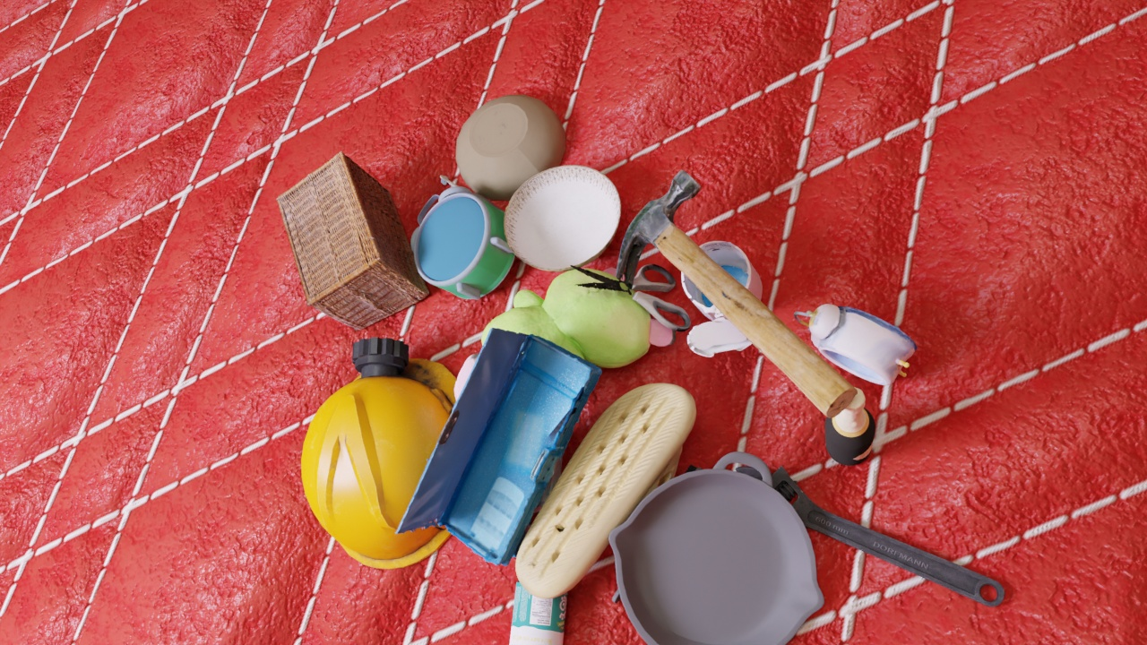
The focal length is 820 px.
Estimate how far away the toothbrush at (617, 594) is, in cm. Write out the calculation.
Opposite edges: (695, 466), (612, 601)
Real span across the view ~ 16.8 cm
Apparent span = sqrt((695 - 612)**2 + (601 - 466)**2) = 158 px
Distance = focal length * real span / apparent span = 820 * 16.8 / 158 = 87.2 cm
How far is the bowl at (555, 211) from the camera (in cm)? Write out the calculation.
Opposite edges: (504, 216), (620, 216)
Real span across the view ~ 14.1 cm
Apparent span = 620 - 504 = 116 px
Distance = focal length * real span / apparent span = 820 * 14.1 / 116 = 99.7 cm
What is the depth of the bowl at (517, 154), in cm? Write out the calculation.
Opposite edges: (455, 147), (565, 147)
Real span across the view ~ 14.4 cm
Apparent span = 565 - 455 = 110 px
Distance = focal length * real span / apparent span = 820 * 14.4 / 110 = 107.3 cm
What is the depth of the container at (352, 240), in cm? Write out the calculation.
Opposite edges: (319, 167), (380, 321)
Real span across the view ~ 21.3 cm
Apparent span = sqrt((380 - 319)**2 + (321 - 167)**2) = 166 px
Distance = focal length * real span / apparent span = 820 * 21.3 / 166 = 105.2 cm
